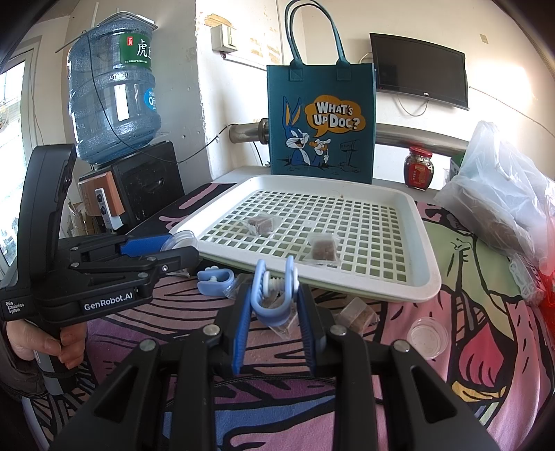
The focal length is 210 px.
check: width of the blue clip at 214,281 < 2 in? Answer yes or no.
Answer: Yes.
